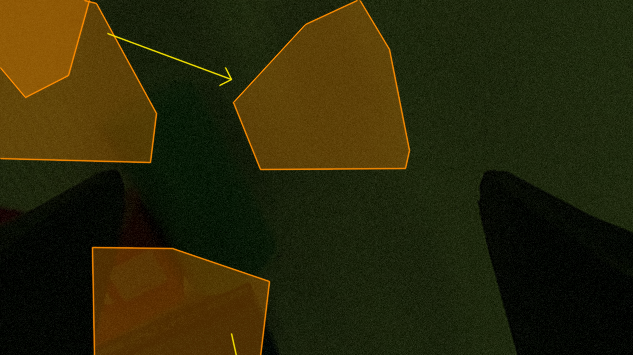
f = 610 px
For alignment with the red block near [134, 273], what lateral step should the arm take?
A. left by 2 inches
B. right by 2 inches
A.
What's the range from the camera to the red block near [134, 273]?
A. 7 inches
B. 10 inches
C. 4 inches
A.
